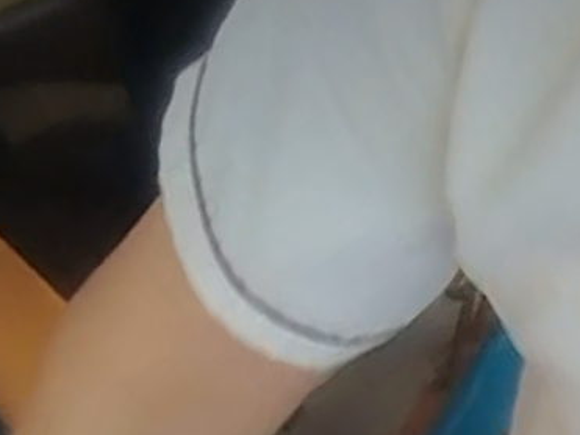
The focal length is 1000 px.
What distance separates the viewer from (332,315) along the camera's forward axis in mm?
330

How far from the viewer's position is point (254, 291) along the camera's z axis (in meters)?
0.33

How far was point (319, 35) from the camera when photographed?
0.923 feet

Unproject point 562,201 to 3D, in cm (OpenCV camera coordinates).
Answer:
(6.2, -0.4, 23.2)

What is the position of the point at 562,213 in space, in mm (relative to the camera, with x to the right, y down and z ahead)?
(62, -1, 235)

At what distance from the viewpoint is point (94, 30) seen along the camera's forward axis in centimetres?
114.3

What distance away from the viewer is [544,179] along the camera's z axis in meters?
0.23

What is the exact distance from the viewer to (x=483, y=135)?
24.1cm

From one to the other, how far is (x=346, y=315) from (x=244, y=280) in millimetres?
35

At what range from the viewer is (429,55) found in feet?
0.84

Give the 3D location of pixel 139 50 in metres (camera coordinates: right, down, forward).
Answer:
(-0.180, -0.200, 1.176)

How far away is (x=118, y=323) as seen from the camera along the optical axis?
0.38m

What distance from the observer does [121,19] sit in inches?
44.85
